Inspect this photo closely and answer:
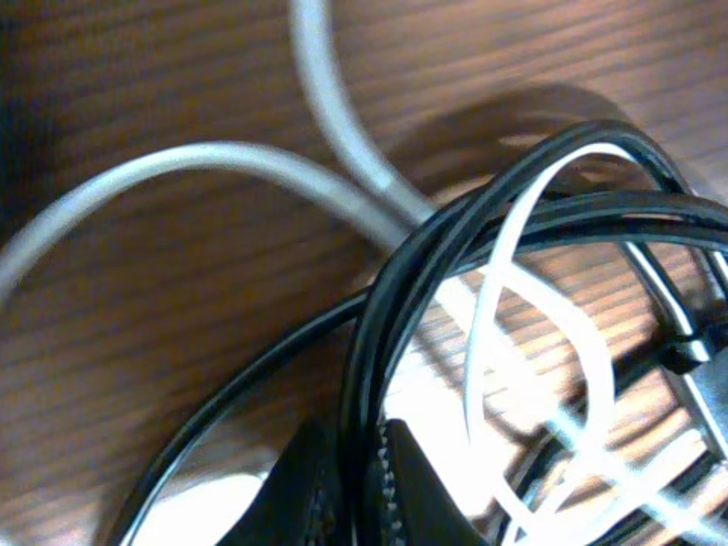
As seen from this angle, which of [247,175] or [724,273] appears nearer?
[247,175]

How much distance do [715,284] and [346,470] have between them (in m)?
0.095

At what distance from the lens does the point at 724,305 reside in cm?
11.8

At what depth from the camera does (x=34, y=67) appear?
66 millimetres

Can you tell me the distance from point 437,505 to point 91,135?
70mm

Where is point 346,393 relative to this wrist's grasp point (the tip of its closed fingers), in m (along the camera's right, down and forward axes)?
(0.000, -0.013, -0.010)

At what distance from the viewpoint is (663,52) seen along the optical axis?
96 millimetres

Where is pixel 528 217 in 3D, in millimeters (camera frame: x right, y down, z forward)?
(30, -10, 91)

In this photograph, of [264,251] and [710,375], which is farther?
[710,375]

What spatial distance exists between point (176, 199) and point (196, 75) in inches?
0.74

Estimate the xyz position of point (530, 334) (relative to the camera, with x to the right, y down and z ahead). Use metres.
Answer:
(0.035, 0.013, 0.104)

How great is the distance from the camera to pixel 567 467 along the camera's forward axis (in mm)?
116

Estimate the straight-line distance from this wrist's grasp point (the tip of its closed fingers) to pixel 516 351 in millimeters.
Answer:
40

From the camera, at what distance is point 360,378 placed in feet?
0.275

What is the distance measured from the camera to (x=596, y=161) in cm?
9.7

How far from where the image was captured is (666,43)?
96mm

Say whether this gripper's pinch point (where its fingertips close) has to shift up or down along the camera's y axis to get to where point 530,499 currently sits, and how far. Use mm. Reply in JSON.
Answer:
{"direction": "down", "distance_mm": 18}

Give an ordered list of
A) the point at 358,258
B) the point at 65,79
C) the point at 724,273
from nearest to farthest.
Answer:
the point at 65,79
the point at 358,258
the point at 724,273

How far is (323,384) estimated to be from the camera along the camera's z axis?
3.63 inches

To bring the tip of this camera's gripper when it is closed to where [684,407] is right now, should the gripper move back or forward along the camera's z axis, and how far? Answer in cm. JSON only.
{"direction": "forward", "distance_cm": 3.0}

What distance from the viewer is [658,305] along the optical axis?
0.378 ft

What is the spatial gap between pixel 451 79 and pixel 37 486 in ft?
0.324

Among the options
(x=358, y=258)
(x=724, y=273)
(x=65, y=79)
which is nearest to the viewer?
(x=65, y=79)

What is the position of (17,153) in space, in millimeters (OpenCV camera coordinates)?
(-49, -17, 68)

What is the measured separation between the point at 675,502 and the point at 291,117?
5.62 inches

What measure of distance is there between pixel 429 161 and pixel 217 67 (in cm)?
3.8

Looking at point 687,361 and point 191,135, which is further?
point 687,361
